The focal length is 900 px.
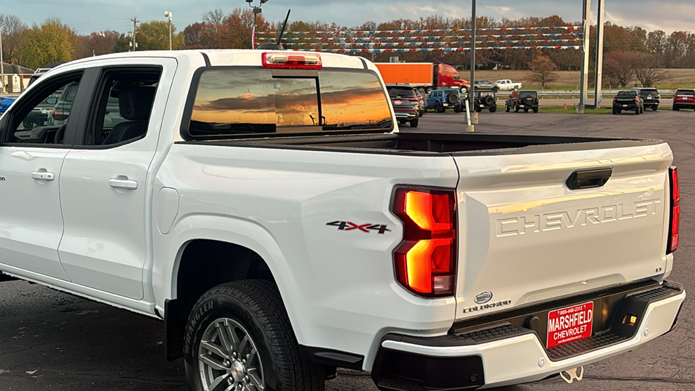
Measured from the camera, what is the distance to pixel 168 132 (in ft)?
15.3

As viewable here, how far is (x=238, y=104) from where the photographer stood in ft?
16.5

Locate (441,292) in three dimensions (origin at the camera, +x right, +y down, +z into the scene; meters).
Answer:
(0.35, 0.37, 3.45)

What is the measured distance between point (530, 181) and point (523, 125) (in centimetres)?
3693

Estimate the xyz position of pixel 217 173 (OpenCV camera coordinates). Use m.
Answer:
(-0.62, -0.11, 4.25)

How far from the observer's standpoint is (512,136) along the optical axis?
5.72 m

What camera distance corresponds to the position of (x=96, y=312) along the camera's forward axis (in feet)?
22.5

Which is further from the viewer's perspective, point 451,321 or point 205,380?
point 205,380

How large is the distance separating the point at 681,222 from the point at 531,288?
28.8ft

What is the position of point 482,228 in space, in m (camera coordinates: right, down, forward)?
(0.51, 0.13, 3.51)

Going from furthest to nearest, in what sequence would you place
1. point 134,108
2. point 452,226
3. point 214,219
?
point 134,108 → point 214,219 → point 452,226

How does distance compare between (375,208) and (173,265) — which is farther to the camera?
(173,265)

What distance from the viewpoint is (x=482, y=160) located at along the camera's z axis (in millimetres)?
3498

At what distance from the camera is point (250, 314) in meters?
3.98

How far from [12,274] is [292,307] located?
9.12 ft

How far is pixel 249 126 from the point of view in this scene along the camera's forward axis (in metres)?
5.06

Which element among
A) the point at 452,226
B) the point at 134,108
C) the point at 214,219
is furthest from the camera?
the point at 134,108

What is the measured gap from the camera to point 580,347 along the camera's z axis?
13.2ft

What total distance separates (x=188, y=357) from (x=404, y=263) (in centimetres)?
152

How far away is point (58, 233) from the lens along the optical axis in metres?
5.28

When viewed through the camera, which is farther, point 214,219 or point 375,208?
point 214,219

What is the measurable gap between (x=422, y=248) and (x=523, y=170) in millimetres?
548

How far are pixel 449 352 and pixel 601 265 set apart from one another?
1063mm
